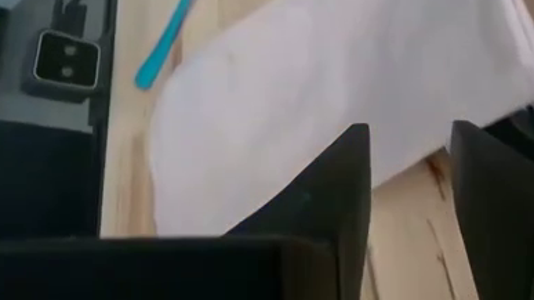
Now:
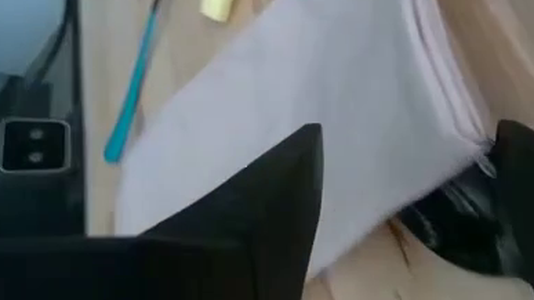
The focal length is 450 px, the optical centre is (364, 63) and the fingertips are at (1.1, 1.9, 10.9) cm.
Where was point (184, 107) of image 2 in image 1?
[232, 42]
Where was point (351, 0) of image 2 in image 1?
out of view
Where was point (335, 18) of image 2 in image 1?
out of view
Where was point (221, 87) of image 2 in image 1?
[276, 28]
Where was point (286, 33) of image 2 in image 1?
out of view
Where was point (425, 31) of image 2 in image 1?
out of view
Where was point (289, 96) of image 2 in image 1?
[351, 39]
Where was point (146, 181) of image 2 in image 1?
[183, 109]
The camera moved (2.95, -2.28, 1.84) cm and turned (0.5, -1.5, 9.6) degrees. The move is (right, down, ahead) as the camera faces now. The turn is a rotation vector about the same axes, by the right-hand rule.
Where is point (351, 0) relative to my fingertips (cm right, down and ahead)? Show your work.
In image 1: out of view, so can't triangulate
Depth by eye ~ 17.7 cm
Right of the camera = (x - centre x) * depth / focal length = (351 - 364) * 17.7 / 450 = -0.5 cm
Down from the camera = (y - centre y) * depth / focal length = (0 - 63) * 17.7 / 450 = -2.5 cm
Offset = (right, down, depth) - fingertips = (-0.5, -2.5, 17.7) - (1.1, 1.9, 10.9) = (-1.6, -4.4, 6.8) cm
Is that point where the fingertips would close? no
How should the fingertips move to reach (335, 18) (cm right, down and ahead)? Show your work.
In image 1: out of view, so can't triangulate
Depth by eye ~ 18.4 cm
Right of the camera = (x - centre x) * depth / focal length = (335 - 364) * 18.4 / 450 = -1.2 cm
Down from the camera = (y - centre y) * depth / focal length = (18 - 63) * 18.4 / 450 = -1.8 cm
Offset = (right, down, depth) - fingertips = (-1.2, -1.8, 18.4) - (1.1, 1.9, 10.9) = (-2.3, -3.7, 7.5) cm
Is that point where the fingertips would close? no
